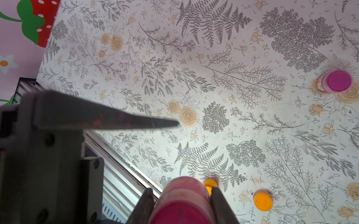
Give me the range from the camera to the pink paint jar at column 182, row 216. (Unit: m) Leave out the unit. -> 0.067
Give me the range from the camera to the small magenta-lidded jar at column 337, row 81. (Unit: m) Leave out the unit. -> 0.245
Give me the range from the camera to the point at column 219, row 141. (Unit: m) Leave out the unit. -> 0.341
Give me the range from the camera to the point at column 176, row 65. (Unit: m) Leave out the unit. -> 0.363
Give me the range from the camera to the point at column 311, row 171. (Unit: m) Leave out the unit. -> 0.290
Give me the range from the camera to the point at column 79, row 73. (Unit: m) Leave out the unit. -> 0.462
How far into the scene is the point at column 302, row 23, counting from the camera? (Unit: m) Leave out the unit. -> 0.283
